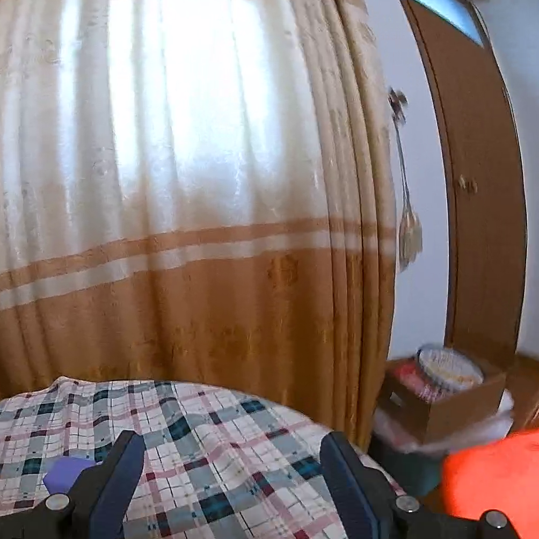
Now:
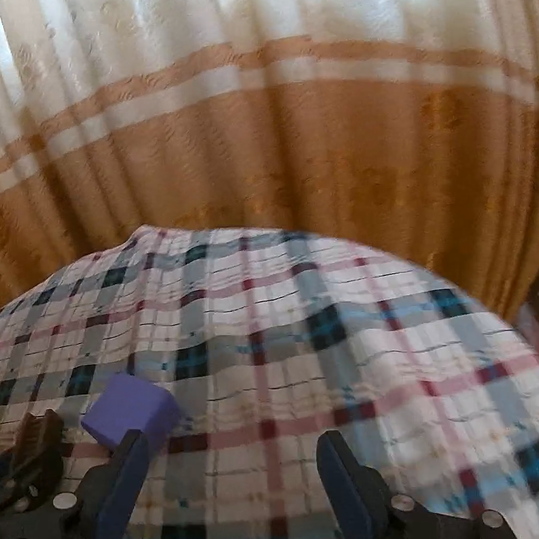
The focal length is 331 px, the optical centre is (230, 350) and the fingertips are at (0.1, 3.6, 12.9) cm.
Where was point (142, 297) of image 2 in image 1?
[69, 420]
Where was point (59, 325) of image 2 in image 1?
[9, 436]
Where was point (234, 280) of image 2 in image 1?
[126, 410]
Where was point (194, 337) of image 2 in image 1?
[104, 441]
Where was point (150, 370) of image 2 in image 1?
[79, 458]
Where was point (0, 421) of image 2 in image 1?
out of view
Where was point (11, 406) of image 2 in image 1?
out of view
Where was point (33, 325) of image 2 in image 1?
out of view
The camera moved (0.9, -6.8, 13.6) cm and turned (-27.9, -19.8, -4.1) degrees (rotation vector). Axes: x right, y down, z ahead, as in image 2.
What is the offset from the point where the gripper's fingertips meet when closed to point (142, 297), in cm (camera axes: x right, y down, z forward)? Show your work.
Match in image 1: (69, 420)
Lens distortion: too large to triangulate
Depth by eye ≈ 23.5 cm
Right of the camera ≈ -6.4 cm
Down from the camera ≈ -3.9 cm
From the fingertips = (right, down, depth) - fingertips = (-6.4, -3.9, 23.5) - (0.1, 3.6, 12.9) = (-6.5, -7.5, 10.6) cm
Between the fingers? no
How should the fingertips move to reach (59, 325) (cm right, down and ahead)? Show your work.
Match in image 1: (9, 436)
Lens distortion: too large to triangulate
Depth by eye ≈ 24.7 cm
Right of the camera ≈ -14.1 cm
Down from the camera ≈ -2.1 cm
From the fingertips = (right, down, depth) - fingertips = (-14.1, -2.1, 24.7) - (0.1, 3.6, 12.9) = (-14.2, -5.7, 11.8) cm
Between the fingers? no
